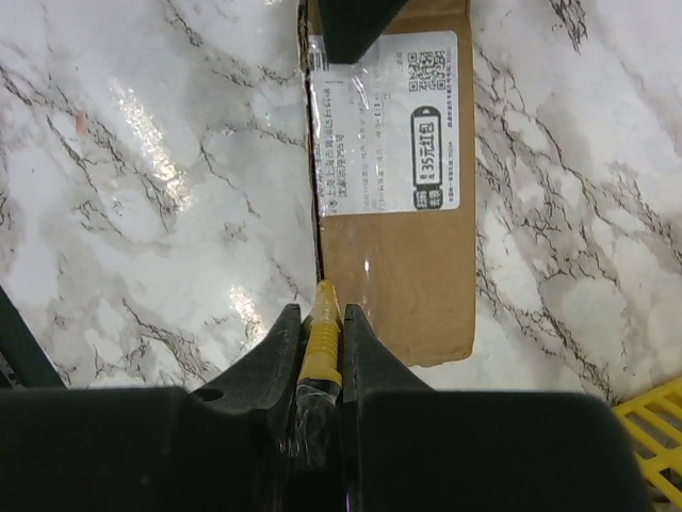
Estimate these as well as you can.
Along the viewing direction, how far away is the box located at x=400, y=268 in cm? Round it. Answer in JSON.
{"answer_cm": 19}

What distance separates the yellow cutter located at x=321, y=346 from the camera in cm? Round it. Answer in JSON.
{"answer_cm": 10}

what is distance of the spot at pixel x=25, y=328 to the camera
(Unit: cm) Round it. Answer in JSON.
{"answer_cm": 26}

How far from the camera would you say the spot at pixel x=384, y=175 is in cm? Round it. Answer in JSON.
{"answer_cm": 18}

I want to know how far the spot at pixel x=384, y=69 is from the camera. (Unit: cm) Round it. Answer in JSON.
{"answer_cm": 17}

